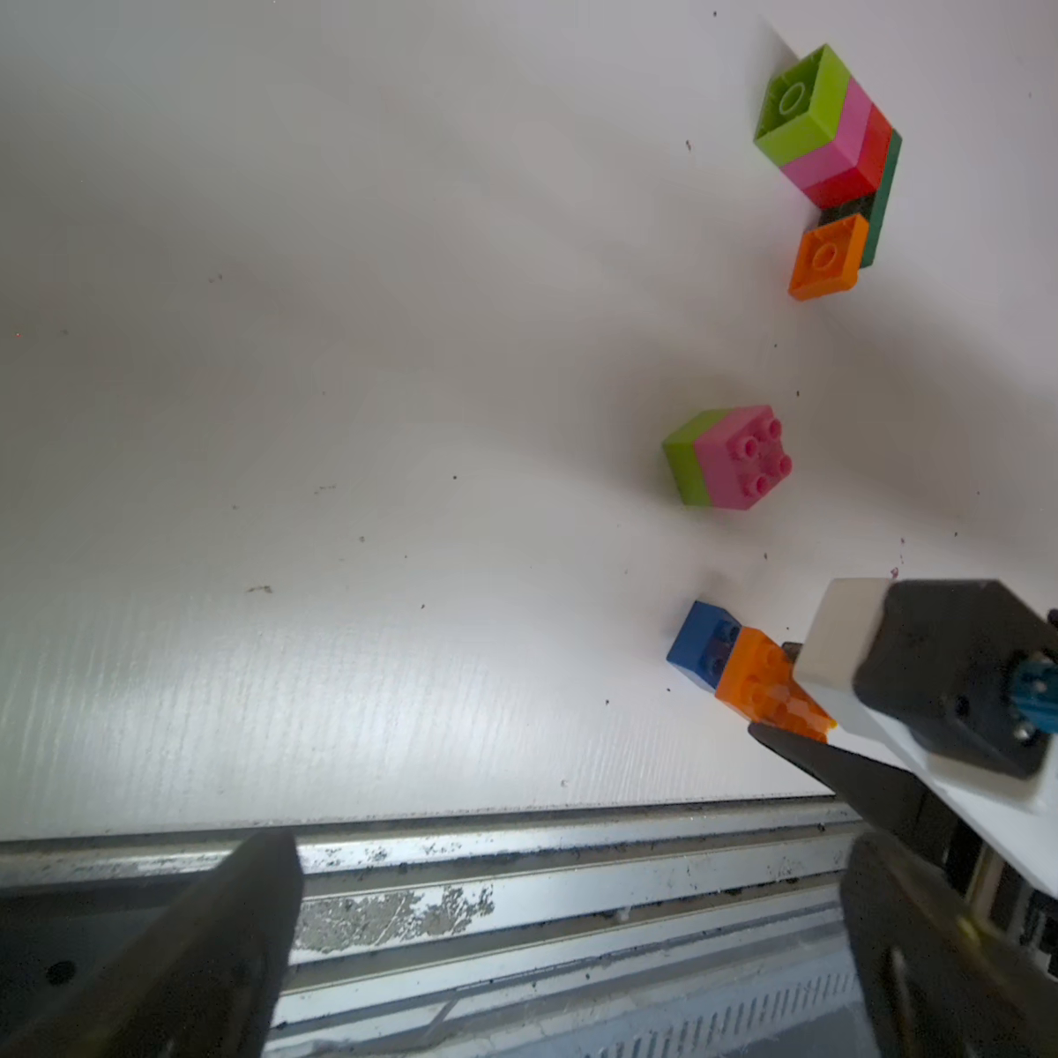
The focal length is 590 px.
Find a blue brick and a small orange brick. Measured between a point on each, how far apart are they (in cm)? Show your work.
Blue brick: pixel (707, 637), depth: about 27.1 cm
Small orange brick: pixel (830, 248), depth: about 28.9 cm
Offset in the image plane: about 18.7 cm
Depth offset = 28.9 - 27.1 = 1.8 cm
Straight-line distance = sqrt(offset in the image plane^2 + depth offset^2) = sqrt(18.7^2 + 1.8^2) = 18.8 cm
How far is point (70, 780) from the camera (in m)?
0.164
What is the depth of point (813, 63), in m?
0.264
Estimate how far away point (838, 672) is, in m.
0.148
